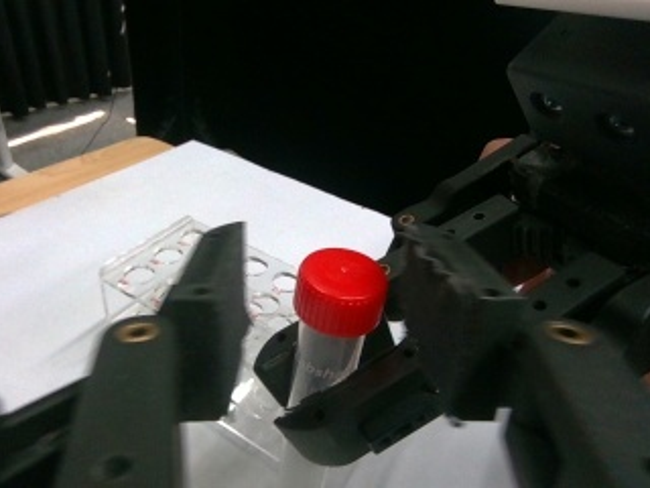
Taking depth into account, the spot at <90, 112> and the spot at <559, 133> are 240 cm apart.
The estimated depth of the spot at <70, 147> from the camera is 179 cm.
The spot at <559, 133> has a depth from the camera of 14 cm.
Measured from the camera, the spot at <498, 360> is 8 cm away.
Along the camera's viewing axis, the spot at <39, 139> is 180 cm out.
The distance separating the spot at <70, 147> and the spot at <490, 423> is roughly 198 cm.
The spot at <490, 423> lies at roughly 29 cm from the camera.
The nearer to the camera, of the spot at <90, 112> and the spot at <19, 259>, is the spot at <19, 259>.
